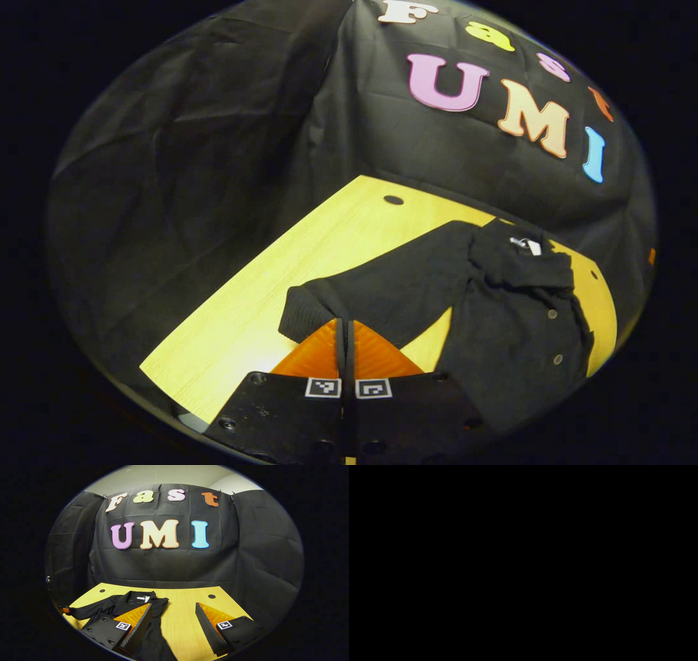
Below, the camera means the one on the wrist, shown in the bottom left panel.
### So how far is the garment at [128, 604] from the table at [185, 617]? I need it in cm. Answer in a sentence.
The segment joining the garment at [128, 604] and the table at [185, 617] has a length of 33.1 cm.

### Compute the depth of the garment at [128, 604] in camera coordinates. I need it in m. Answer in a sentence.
The camera is separated from the garment at [128, 604] by 0.445 m.

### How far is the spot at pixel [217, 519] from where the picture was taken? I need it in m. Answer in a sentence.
The spot at pixel [217, 519] sits 0.689 m from the camera.

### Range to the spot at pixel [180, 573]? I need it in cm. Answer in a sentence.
Measured from the camera, the spot at pixel [180, 573] is 85.6 cm away.

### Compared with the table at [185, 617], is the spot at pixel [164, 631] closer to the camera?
yep

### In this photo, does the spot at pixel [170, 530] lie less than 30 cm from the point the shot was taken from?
nope

